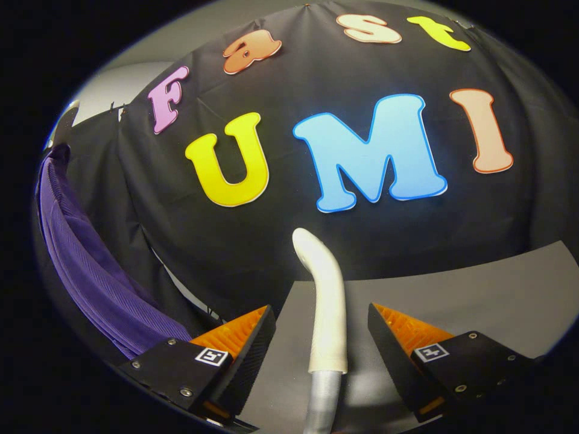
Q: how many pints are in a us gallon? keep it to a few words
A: 8 pints
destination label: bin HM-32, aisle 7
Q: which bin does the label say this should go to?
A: bin HM-32
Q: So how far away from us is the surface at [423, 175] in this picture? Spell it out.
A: Forty centimetres
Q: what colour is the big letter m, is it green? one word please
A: blue
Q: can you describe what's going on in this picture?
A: it's a fisheye view from a gripper, with its two orange and black fingers on either side of a pale, curved-tip object with a grey lower end. behind it is a black cloth backdrop with colourful cut-out letters, and there's some purple fabric on the left. a grey surface sits below the backdrop.
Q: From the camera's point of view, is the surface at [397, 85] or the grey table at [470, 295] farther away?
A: The surface at [397, 85]
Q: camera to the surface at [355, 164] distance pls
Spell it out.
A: Forty-six centimetres
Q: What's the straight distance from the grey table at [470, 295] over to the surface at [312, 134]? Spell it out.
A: Fifty-one centimetres
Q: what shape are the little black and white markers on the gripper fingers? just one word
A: square
